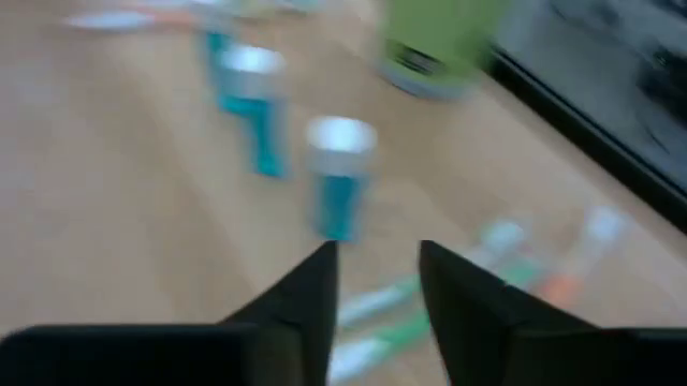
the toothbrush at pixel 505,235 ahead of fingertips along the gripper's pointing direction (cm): 12.5
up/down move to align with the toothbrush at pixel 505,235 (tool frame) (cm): down: 5.8
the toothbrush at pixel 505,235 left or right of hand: right
